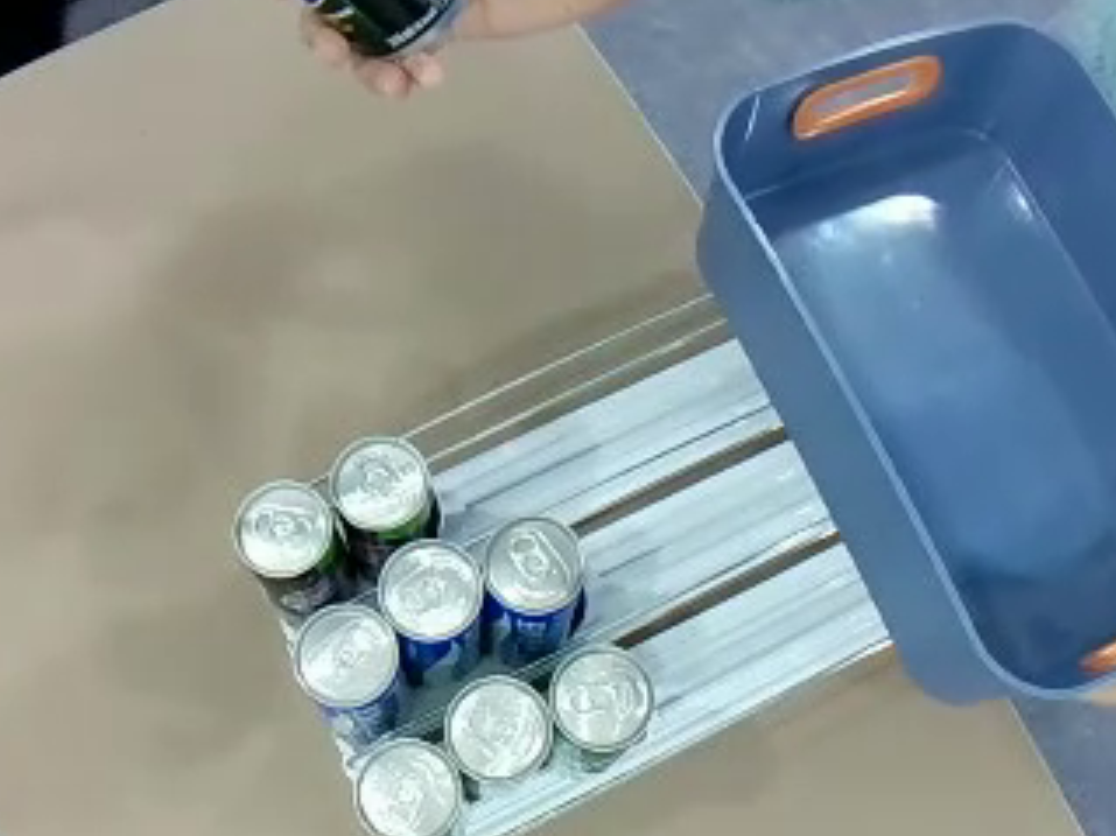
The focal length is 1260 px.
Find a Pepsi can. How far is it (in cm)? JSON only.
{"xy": [428, 592], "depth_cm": 61.2}
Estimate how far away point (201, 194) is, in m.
0.834
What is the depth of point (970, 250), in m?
0.615
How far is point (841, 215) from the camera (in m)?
0.623
